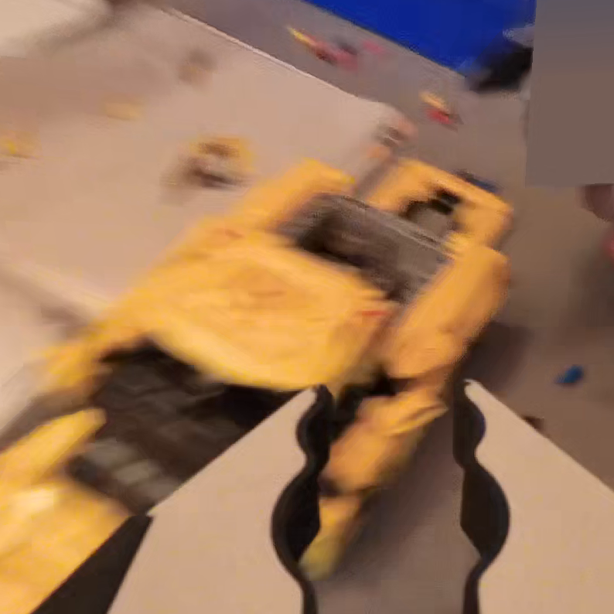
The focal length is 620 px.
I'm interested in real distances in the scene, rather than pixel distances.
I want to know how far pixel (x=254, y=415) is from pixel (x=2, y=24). Roughly 14.1in
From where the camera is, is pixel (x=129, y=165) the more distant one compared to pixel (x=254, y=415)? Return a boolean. True
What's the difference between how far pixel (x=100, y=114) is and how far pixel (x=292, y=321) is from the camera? Roughly 7.4in
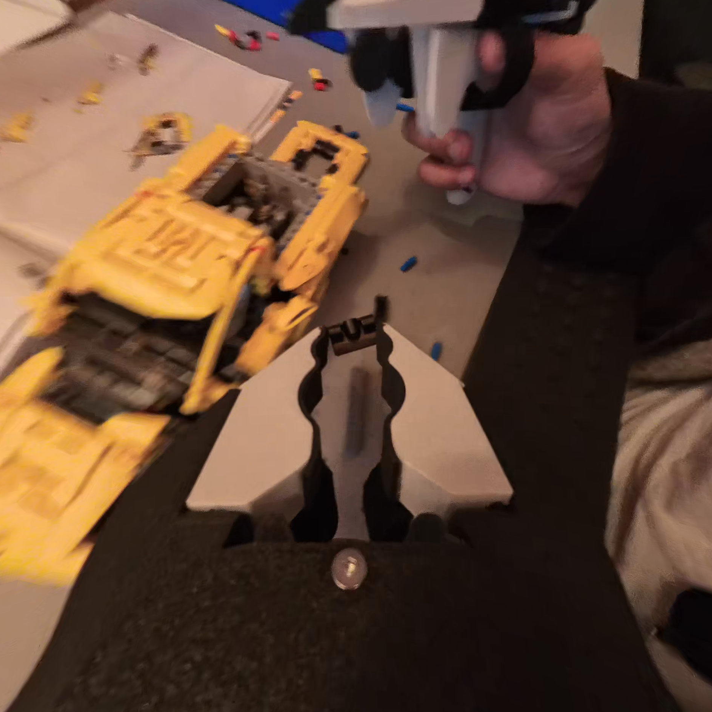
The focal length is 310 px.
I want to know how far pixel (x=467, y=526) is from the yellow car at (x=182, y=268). Roughly 5.9in
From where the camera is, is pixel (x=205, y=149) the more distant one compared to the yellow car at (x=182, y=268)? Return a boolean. True
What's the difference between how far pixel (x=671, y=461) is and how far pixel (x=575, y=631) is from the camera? Roughly 5.3in
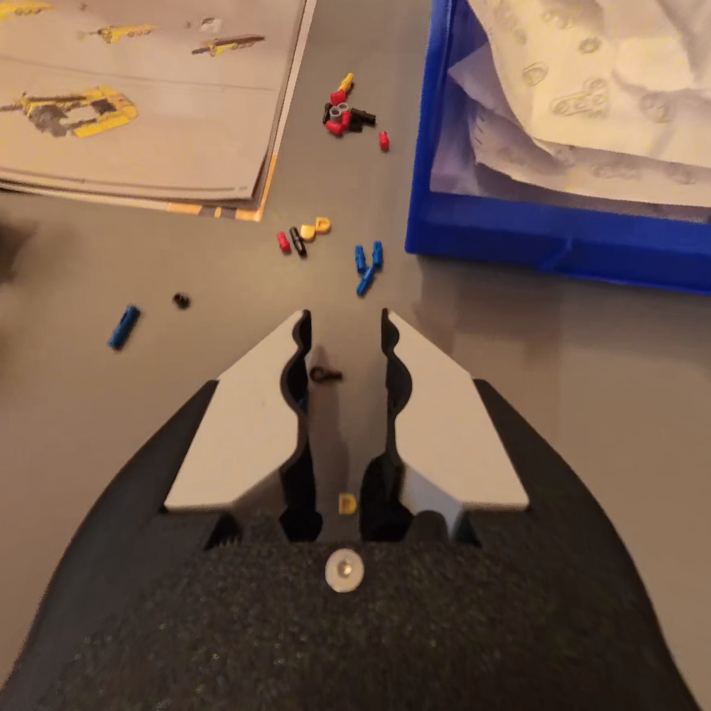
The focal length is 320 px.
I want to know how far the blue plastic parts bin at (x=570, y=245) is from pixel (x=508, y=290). Roughly 1.9in
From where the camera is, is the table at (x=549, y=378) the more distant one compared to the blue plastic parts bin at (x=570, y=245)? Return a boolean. True
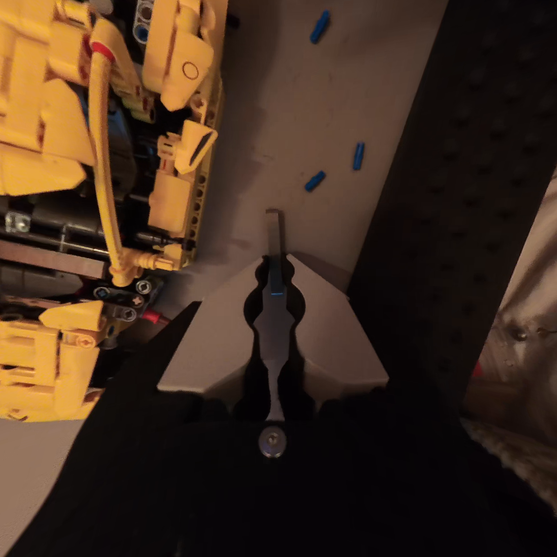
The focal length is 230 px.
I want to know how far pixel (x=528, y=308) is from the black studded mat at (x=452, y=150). Roughly 5.0in
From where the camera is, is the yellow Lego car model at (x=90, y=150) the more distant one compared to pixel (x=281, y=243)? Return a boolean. False
